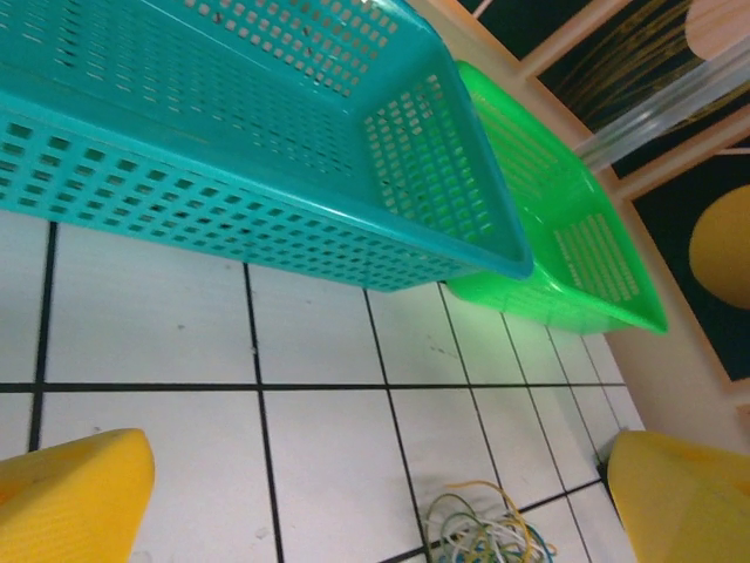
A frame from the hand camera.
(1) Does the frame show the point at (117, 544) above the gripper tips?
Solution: no
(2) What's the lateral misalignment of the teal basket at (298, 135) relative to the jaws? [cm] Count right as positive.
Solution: -6.3
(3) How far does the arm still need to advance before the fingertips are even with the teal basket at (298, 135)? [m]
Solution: 0.318
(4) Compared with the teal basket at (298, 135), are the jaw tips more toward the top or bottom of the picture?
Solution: bottom
